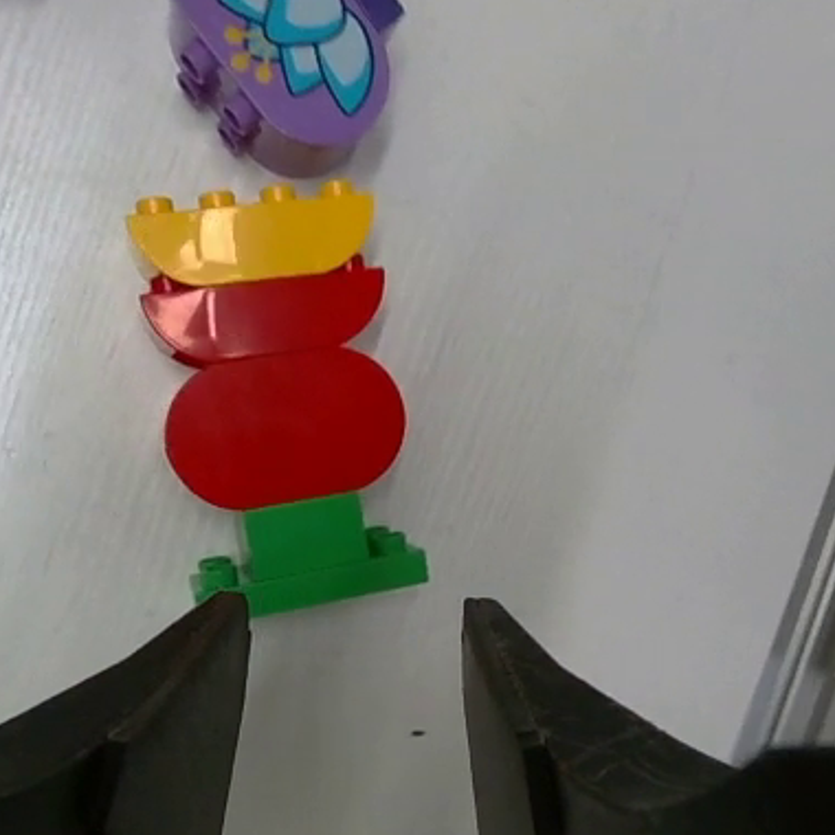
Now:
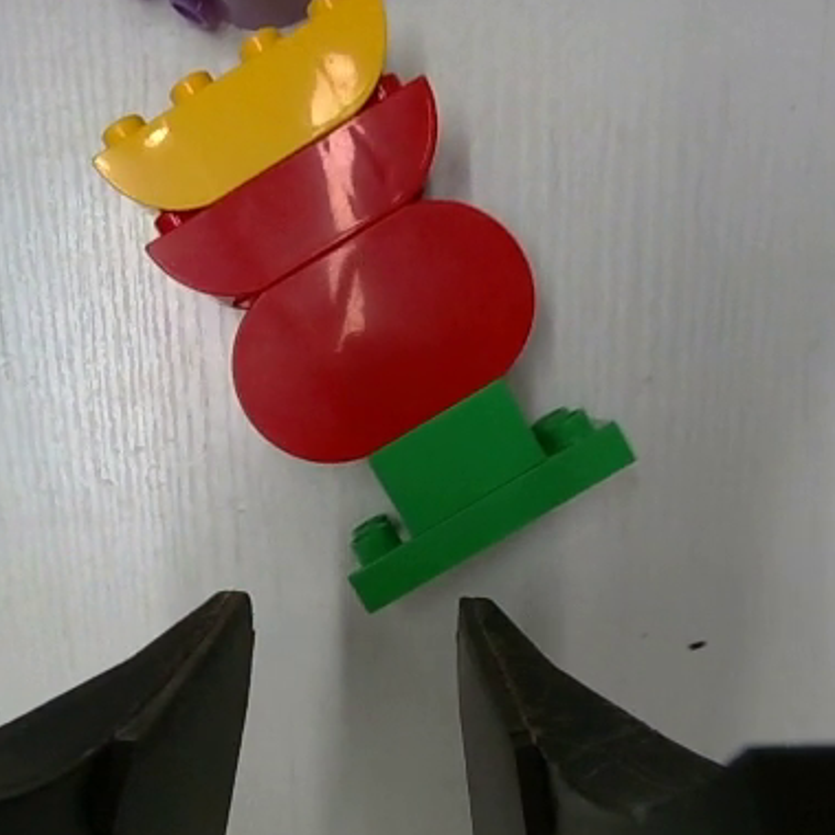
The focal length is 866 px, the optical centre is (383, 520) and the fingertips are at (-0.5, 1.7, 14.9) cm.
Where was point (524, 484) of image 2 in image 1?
[347, 571]
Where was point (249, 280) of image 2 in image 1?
[209, 351]
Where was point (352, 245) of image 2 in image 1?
[291, 357]
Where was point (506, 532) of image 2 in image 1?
[322, 601]
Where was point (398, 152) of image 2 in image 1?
[349, 311]
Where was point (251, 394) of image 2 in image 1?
[177, 434]
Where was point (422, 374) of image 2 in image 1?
[307, 467]
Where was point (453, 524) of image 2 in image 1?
[287, 582]
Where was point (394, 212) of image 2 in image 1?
[329, 348]
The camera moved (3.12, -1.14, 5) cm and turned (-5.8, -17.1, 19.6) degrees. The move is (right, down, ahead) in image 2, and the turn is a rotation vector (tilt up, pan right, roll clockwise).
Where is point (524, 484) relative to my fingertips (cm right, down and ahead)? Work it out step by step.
Same point in image 1: (347, 571)
Lens distortion: small
Corrected for the turn = (347, 571) rotated by (5.8, 17.1, -19.6) degrees = (610, 449)
Shift in x = 610 - 524 = 86 px
Pixels from centre = 610 - 383 = 227 px
Depth = (focal length * move right - pixels from centre * move ahead) / shift = (866 * 3.12 - 227 * 5) / 86 = (2701.92 - 1135) / 86 = 1566.92 / 86 = 18.2 cm
Right of the camera = (x - centre x) * depth / focal length = (524 - 383) * 18.2 / 866 = 3.0 cm
Down from the camera = (y - centre y) * depth / focal length = (484 - 520) * 18.2 / 866 = -0.8 cm
Offset = (right, down, depth) - fingertips = (3.0, -0.8, 18.2) - (-0.5, 1.7, 14.9) = (3.5, -2.5, 3.3) cm
If I closed now, would that point be between the fingertips? no
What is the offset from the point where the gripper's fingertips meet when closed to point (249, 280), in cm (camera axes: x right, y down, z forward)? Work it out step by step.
Same point in image 1: (209, 351)
Lens distortion: small
Corrected for the turn = (209, 351) rotated by (5.8, 17.1, -19.6) degrees = (403, 289)
Shift in x = 403 - 249 = 154 px
Pixels from centre = 403 - 383 = 20 px
Depth = (focal length * move right - pixels from centre * move ahead) / shift = (866 * 3.12 - 20 * 5) / 154 = (2701.92 - 100) / 154 = 2601.92 / 154 = 16.9 cm
Right of the camera = (x - centre x) * depth / focal length = (249 - 383) * 16.9 / 866 = -2.6 cm
Down from the camera = (y - centre y) * depth / focal length = (280 - 520) * 16.9 / 866 = -4.7 cm
Offset = (right, down, depth) - fingertips = (-2.6, -4.7, 16.9) - (-0.5, 1.7, 14.9) = (-2.1, -6.4, 2.0) cm
If I closed now, would that point be between the fingertips? no
